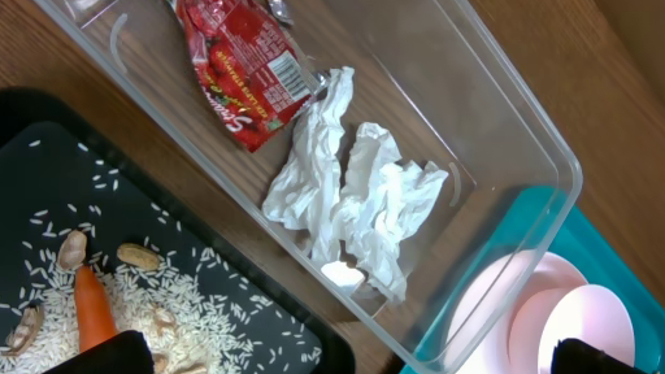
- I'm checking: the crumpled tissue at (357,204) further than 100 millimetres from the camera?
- yes
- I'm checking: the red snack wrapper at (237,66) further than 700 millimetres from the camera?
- no
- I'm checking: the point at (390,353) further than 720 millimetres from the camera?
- no
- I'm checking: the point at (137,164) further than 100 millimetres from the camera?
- yes
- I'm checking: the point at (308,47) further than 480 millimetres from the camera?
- no
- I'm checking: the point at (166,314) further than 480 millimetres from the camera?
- no
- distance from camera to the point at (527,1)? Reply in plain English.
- That's 414 millimetres.
